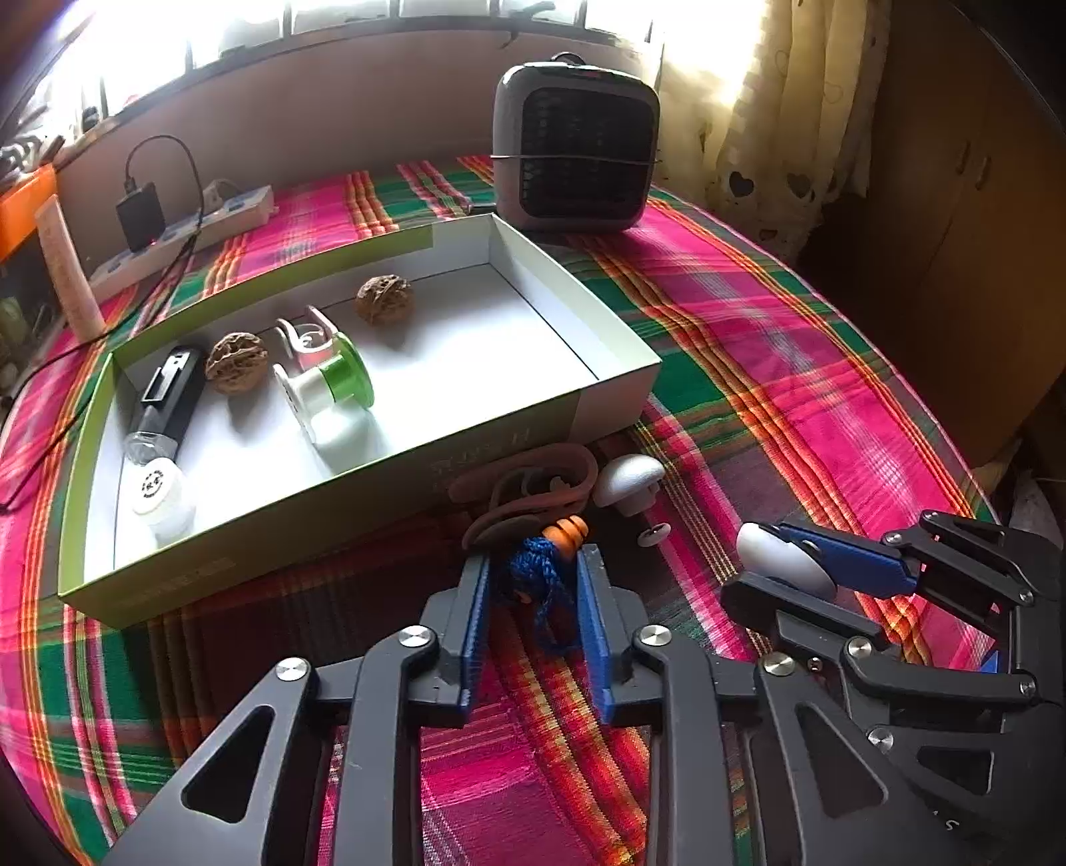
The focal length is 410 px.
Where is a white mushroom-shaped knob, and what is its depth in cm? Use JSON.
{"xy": [627, 477], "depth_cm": 12.5}
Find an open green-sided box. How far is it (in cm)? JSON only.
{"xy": [600, 414], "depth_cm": 14.5}
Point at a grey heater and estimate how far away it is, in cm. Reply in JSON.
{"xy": [577, 147], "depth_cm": 21.5}
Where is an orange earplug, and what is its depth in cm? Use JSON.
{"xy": [565, 533], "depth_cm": 11.7}
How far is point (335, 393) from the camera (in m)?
0.14
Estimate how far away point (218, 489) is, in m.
0.13
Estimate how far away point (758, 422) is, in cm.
17.7
